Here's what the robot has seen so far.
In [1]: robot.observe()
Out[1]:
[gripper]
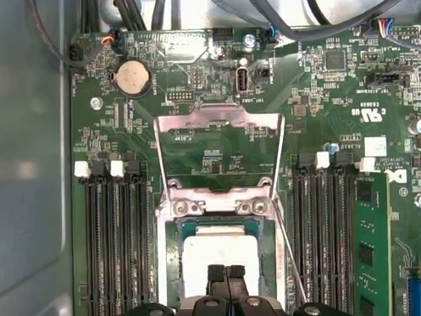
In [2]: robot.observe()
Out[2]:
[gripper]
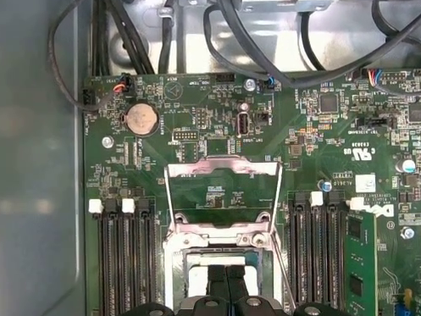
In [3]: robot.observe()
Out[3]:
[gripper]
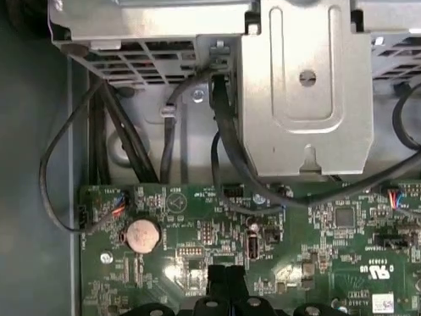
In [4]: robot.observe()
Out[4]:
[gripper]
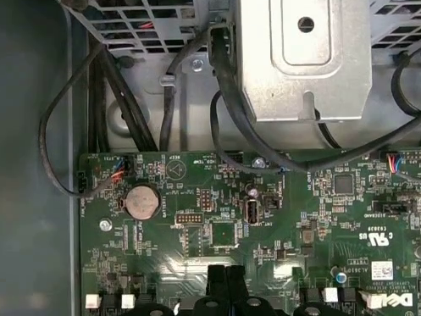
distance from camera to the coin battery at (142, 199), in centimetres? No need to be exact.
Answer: 20
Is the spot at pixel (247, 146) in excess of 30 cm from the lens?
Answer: no
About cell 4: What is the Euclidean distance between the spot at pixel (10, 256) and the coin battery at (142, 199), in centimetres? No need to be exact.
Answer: 8
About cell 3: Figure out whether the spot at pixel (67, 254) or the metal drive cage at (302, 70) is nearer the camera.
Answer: metal drive cage at (302, 70)
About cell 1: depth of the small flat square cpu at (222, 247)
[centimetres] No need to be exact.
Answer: 19
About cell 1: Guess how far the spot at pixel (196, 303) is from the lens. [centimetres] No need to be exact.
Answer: 12
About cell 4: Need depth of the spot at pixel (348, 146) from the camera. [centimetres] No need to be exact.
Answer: 22
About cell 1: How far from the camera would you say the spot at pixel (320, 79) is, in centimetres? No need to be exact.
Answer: 20
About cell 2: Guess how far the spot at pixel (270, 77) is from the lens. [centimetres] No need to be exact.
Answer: 20
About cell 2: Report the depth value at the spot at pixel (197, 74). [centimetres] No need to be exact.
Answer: 22
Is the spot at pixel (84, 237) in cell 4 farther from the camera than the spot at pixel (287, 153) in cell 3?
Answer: yes
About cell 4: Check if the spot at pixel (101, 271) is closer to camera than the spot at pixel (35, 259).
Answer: no
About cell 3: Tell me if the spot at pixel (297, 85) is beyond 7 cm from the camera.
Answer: yes
